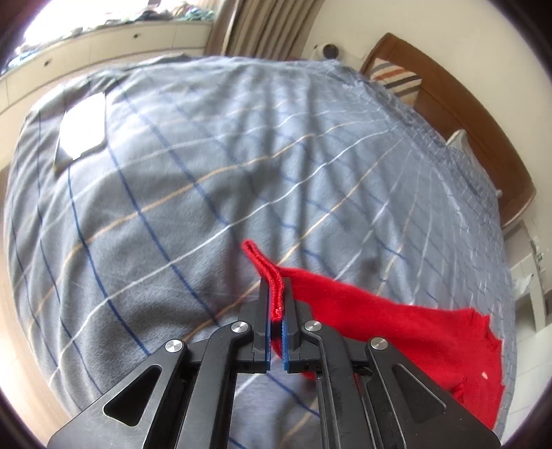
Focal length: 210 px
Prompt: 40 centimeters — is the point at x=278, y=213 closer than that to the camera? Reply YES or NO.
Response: YES

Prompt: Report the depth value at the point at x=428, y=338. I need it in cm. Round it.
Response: 14 centimeters

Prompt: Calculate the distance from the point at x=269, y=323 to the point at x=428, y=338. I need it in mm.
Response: 177 millimeters

